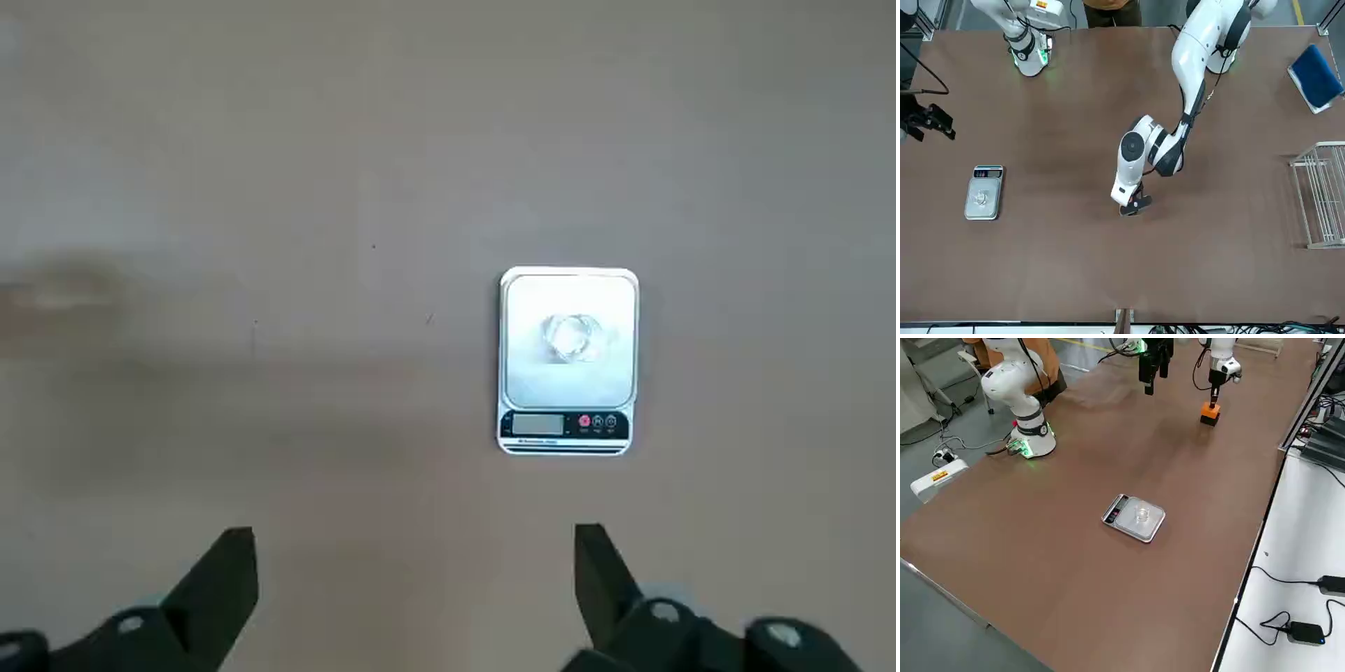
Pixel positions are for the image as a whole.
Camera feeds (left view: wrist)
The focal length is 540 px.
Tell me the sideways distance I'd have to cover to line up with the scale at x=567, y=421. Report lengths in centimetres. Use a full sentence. To be in line with the scale at x=567, y=421, the fingertips should slide 13.3 centimetres to the right.
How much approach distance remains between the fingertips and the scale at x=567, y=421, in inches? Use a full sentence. Looking down the gripper's axis, the fingertips are behind the scale at x=567, y=421 by 16.5 inches.
